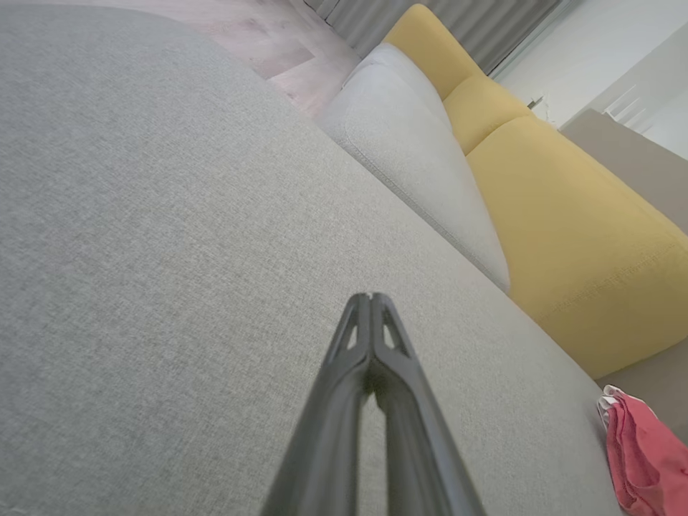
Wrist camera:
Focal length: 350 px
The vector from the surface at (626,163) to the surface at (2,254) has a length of 65.6 in.
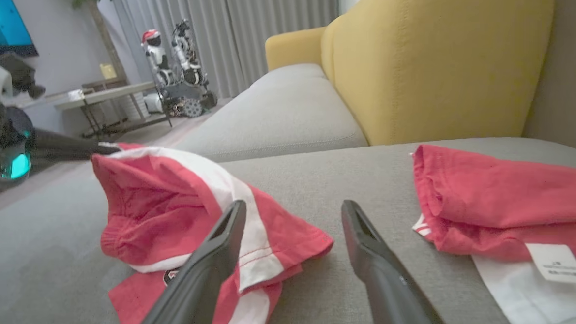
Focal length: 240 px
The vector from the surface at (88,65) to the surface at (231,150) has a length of 124.8 in.
